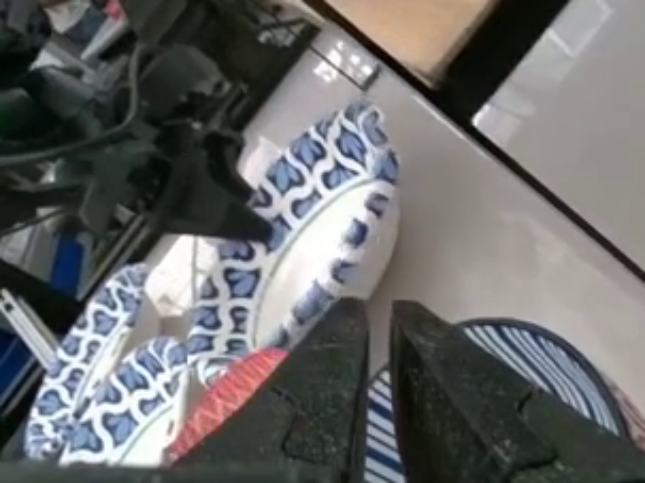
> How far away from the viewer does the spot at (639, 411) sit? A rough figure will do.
9 in
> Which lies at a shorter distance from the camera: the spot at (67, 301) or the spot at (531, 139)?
the spot at (531, 139)
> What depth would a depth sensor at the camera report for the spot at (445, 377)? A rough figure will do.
3 in
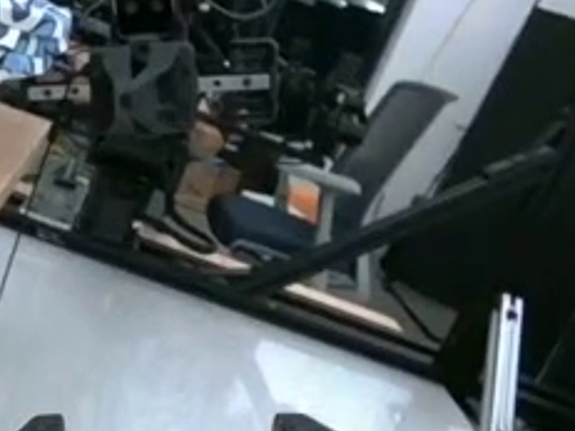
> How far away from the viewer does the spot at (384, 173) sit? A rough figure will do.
108 in
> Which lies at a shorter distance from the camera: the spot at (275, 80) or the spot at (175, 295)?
the spot at (275, 80)
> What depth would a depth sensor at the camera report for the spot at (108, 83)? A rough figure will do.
22 in
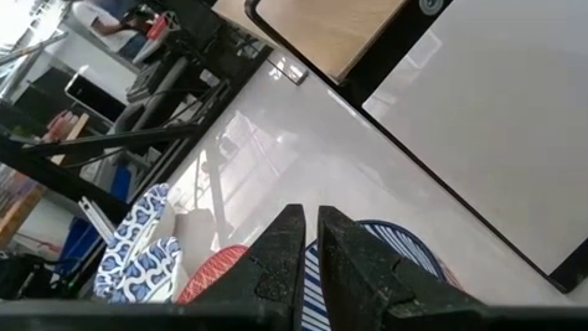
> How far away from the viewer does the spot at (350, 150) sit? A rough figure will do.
14 in
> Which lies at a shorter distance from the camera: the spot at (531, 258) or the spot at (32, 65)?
the spot at (531, 258)
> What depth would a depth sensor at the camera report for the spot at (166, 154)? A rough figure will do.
32 in
